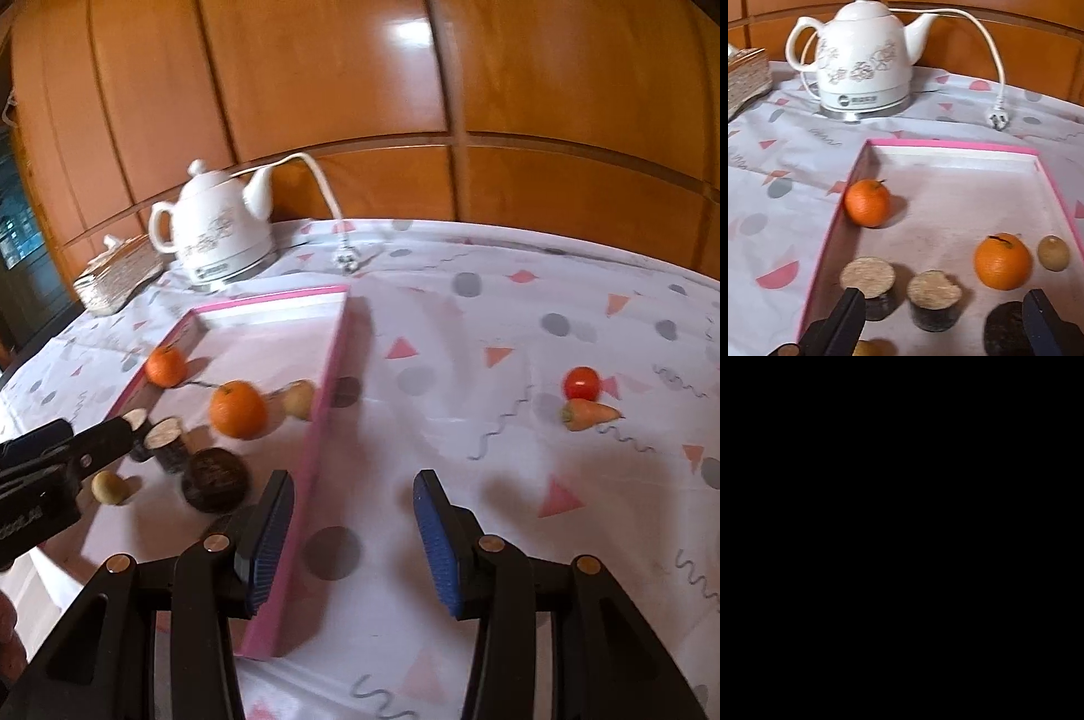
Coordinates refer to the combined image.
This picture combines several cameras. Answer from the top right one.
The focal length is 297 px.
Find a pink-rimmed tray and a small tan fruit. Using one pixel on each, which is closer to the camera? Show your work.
Pink-rimmed tray: at (1052, 196), depth ≈ 26.3 cm
Small tan fruit: at (1053, 253), depth ≈ 21.1 cm
Comparison: 21.1 < 26.3
Closer to the camera: small tan fruit
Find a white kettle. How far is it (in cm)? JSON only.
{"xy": [864, 61], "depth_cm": 34.2}
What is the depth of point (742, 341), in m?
0.15
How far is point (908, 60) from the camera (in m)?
0.39
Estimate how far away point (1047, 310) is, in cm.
9.6
